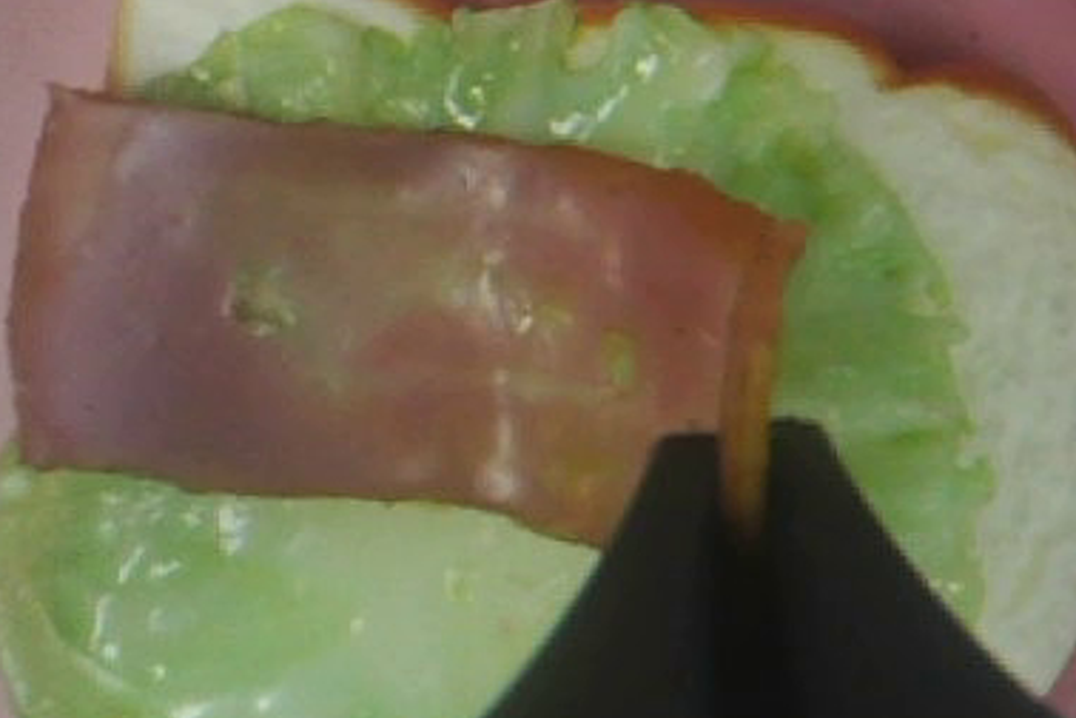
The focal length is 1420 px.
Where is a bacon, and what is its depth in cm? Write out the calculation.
Location: (263, 306)
Endpoints: (375, 498), (424, 134)
Size in pixels = √((424 - 375)² + (498 - 134)²) = 367 px
Real size ≈ 4.1 cm
Depth = focal length · real size / size in pixels = 1420 · 4.1 / 367 = 15.9 cm
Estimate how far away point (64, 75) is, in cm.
17.3
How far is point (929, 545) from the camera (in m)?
0.17
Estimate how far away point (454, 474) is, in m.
0.16
